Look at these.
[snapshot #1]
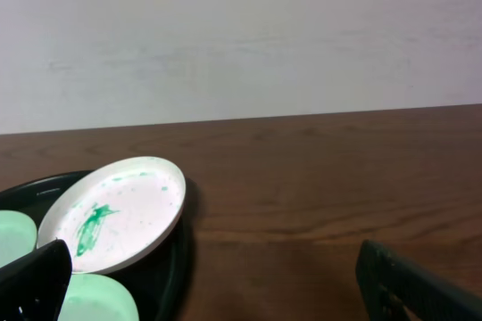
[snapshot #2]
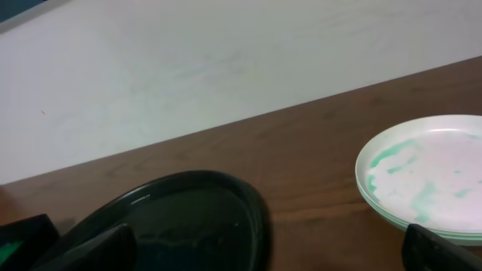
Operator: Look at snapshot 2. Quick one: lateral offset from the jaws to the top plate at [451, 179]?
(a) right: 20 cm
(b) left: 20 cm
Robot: a
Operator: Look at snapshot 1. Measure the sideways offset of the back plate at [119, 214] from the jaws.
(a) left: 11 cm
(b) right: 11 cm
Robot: a
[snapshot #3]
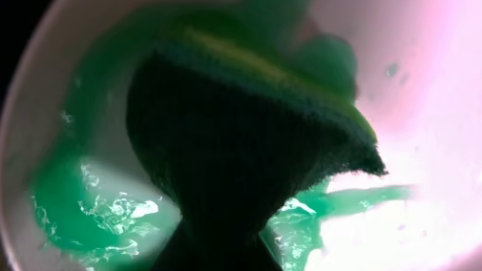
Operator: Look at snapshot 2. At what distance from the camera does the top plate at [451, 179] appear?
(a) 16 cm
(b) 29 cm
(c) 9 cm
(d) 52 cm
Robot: b
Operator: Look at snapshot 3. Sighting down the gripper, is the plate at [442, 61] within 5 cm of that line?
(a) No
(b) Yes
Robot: a
